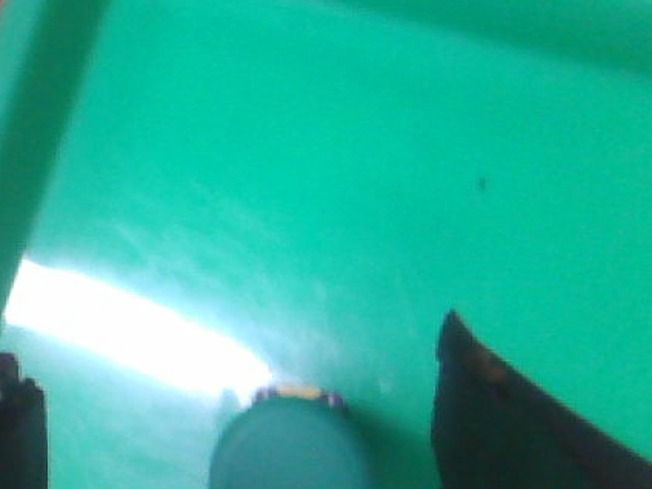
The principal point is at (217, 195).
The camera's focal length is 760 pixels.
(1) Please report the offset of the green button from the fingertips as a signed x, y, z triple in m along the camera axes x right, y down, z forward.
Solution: 0.013, 0.029, 0.051
